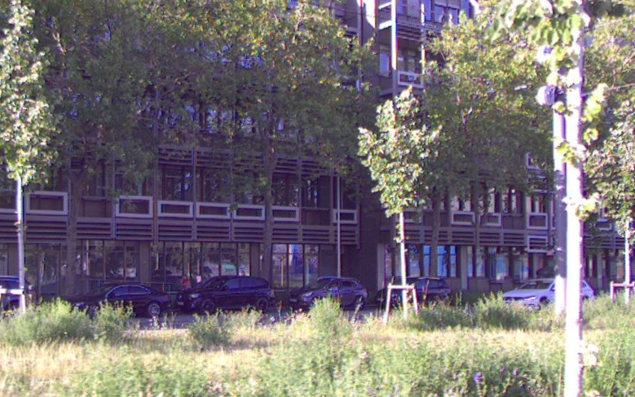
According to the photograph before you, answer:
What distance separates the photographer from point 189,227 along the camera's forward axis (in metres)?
44.1

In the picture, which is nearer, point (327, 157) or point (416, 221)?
point (327, 157)

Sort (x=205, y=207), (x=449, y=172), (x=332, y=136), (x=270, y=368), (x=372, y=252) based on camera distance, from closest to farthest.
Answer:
(x=270, y=368), (x=332, y=136), (x=449, y=172), (x=205, y=207), (x=372, y=252)

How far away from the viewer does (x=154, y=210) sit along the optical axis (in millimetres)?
42628

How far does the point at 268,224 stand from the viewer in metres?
40.3

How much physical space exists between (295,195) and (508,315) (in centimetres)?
3079

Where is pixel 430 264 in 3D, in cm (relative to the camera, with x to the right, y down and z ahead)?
(617, 362, 4699)

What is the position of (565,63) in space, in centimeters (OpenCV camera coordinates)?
(152, -80, 554)

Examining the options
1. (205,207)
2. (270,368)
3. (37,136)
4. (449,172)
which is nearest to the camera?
(270,368)

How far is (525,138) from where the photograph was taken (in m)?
44.1

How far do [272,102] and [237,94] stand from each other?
1927mm

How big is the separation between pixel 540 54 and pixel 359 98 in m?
39.4

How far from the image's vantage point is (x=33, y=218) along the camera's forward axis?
38167 mm

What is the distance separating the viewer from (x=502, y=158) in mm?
43705

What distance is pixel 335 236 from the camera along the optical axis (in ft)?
140

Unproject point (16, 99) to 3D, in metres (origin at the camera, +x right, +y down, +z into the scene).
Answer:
(-5.58, -1.81, 14.40)

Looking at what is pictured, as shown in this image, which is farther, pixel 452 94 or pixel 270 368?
pixel 452 94

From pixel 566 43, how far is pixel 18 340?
9891 millimetres

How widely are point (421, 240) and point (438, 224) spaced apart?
5331 millimetres

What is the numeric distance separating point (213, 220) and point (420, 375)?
40.0 m

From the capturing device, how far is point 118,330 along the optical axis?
45.9 feet

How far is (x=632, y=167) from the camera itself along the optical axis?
85.6 ft

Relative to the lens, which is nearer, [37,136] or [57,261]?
[37,136]
